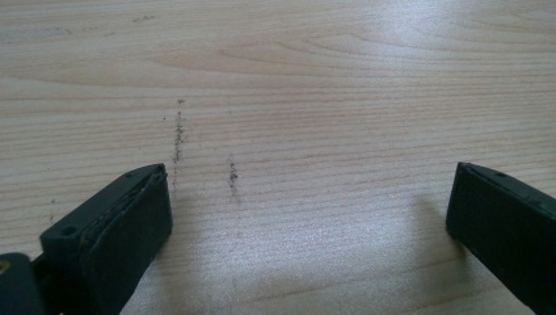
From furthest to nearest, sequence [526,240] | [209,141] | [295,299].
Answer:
[209,141], [295,299], [526,240]

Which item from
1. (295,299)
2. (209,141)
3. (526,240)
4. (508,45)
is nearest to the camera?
(526,240)

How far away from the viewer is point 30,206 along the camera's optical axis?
10.2 cm

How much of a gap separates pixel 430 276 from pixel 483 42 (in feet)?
0.382

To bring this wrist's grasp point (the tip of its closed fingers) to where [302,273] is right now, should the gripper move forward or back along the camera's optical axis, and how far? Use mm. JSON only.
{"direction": "back", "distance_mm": 21}

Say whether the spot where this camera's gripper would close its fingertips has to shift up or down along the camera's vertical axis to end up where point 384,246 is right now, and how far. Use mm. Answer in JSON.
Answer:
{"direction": "down", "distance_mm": 23}

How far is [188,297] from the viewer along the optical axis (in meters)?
0.089

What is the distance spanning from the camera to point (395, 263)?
3.69 inches

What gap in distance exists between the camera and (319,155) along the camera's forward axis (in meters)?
0.111

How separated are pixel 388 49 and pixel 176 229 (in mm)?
122

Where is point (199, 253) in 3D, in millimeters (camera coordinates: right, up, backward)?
(-26, -32, -95)

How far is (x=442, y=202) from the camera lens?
0.103 m

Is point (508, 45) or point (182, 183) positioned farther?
point (508, 45)

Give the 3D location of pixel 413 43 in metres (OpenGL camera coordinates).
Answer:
(0.065, 0.055, -0.137)

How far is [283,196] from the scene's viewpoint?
0.104 metres

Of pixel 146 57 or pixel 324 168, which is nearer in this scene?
pixel 324 168

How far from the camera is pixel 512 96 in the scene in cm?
12.4

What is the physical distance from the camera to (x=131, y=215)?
6.7 centimetres

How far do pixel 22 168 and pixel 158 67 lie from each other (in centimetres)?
6.6

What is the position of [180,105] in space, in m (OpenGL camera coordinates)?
(-0.042, 0.022, -0.121)

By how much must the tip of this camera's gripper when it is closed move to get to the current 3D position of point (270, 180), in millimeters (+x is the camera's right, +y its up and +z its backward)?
(-12, -1, 7)

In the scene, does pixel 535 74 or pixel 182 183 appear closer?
pixel 182 183

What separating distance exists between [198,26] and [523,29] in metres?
0.162

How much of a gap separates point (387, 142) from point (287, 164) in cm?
4.1

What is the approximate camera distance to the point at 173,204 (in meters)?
0.103

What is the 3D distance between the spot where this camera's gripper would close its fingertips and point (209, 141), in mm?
40

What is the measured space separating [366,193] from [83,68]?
0.443 ft
